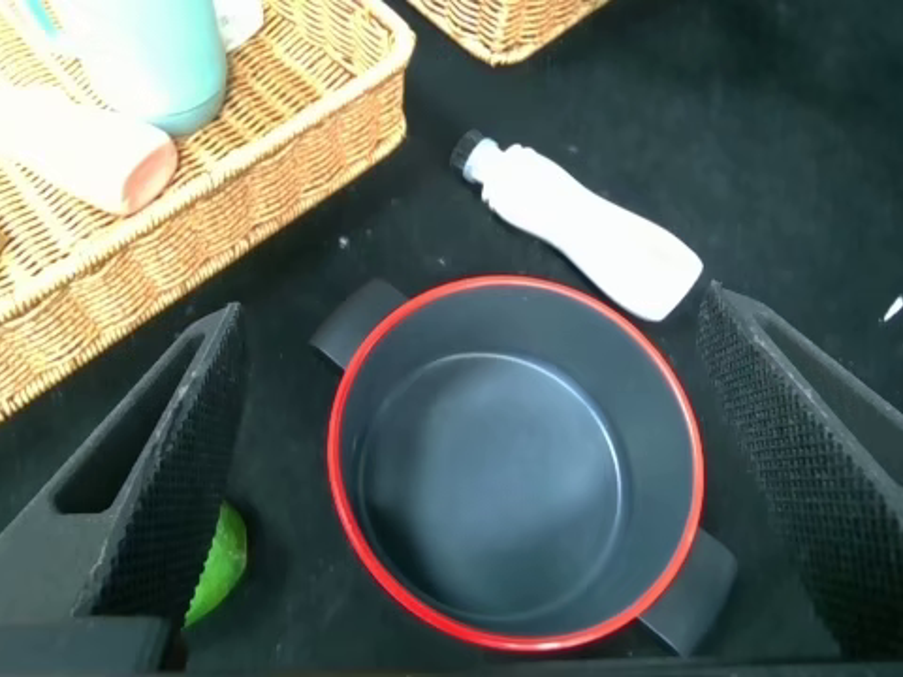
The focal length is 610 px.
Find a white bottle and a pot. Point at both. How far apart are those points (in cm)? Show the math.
White bottle: at (587, 222), depth: about 32.4 cm
Pot: at (516, 461), depth: about 30.0 cm
Offset across the image: about 12.9 cm
Depth offset = 32.4 - 30.0 = 2.4 cm
Straight-line distance = sqrt(offset across the image^2 + depth offset^2) = sqrt(12.9^2 + 2.4^2) = 13.1 cm
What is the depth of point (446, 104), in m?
0.396
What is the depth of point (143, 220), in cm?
26.7
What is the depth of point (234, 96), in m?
0.379
